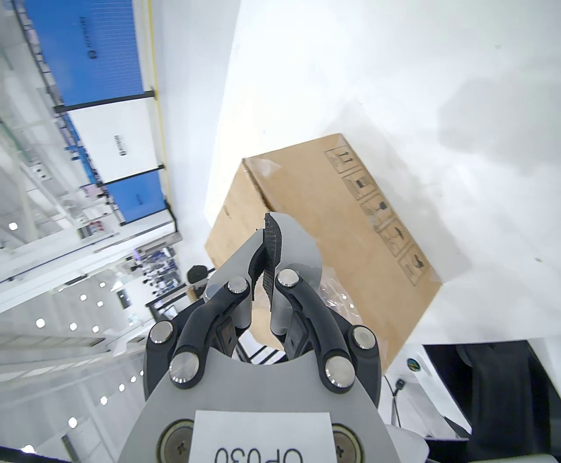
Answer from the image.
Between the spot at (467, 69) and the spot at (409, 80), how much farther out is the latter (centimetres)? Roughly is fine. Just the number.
4
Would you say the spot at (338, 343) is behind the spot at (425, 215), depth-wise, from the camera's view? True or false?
False
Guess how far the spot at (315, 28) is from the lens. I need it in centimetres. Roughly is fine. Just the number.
25
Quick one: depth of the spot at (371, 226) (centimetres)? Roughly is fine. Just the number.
24
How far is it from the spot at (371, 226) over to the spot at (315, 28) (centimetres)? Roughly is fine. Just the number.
26
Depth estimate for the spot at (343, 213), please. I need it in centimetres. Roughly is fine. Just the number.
23
